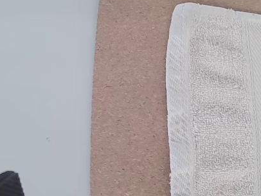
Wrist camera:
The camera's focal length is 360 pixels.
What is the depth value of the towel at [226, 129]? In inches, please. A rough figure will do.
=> 10
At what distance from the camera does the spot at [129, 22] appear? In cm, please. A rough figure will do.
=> 29
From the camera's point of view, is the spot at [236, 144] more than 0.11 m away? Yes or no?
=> Yes
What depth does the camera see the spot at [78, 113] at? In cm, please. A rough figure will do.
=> 27
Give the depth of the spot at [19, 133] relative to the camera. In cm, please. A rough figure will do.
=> 26
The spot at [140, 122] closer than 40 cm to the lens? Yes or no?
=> Yes
